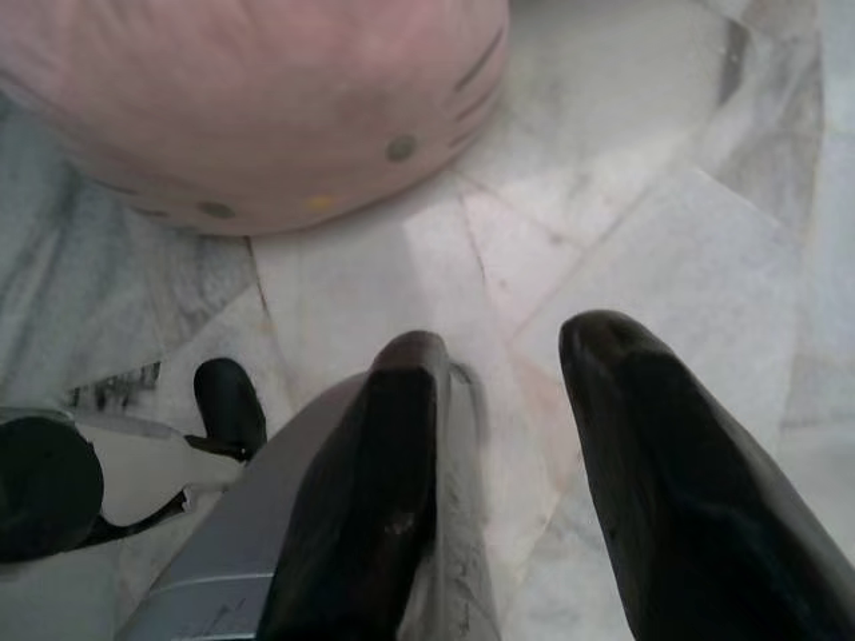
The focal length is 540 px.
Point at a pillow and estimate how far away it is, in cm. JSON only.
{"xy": [233, 116], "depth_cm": 39.9}
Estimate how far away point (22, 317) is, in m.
0.683
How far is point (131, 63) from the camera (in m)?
0.357
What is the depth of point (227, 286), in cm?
66.4
